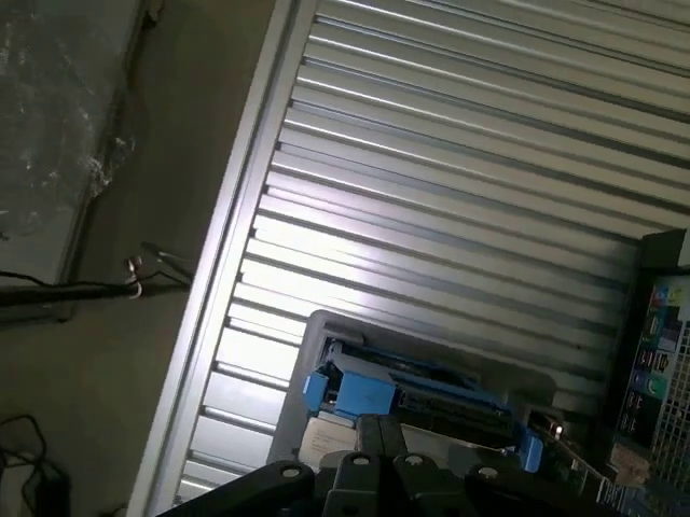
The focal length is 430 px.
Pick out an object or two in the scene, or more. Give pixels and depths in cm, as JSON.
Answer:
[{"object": "disk", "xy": [415, 390], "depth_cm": 21.7}]

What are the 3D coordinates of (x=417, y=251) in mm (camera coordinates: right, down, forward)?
(63, -10, 366)

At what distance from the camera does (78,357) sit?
1.240 metres

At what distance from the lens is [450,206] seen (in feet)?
1.204

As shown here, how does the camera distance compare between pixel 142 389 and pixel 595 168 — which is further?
pixel 142 389

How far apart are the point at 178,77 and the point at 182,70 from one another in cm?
2.4

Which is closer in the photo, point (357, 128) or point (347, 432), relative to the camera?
point (347, 432)

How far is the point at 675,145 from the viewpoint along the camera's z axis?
36.6 centimetres

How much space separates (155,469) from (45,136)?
1068mm

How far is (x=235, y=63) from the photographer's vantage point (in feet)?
4.120

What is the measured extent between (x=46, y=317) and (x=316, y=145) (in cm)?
114.7

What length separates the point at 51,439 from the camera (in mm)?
1226

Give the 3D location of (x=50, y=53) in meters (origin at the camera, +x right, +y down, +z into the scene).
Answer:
(-0.766, -0.548, 1.093)

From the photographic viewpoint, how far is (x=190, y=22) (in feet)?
4.190

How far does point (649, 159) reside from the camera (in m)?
0.365

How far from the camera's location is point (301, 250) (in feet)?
1.216

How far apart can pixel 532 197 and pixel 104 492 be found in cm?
139.8

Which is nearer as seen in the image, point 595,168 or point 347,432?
point 347,432
